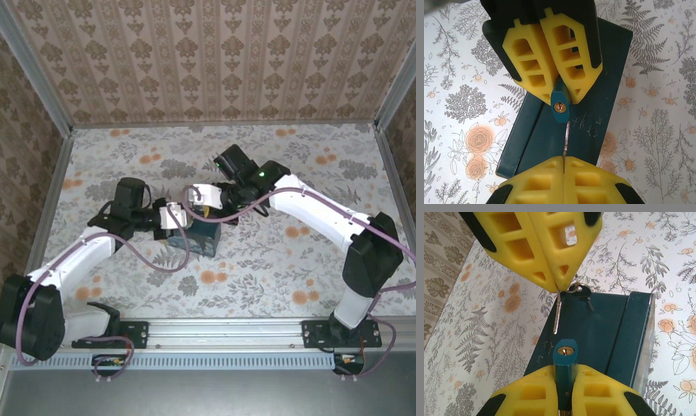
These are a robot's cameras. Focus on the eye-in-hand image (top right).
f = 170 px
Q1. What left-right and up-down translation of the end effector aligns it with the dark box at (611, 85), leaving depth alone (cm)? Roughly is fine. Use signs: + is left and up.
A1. [-5, 2]

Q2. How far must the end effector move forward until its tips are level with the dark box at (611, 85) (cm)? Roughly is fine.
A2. 8

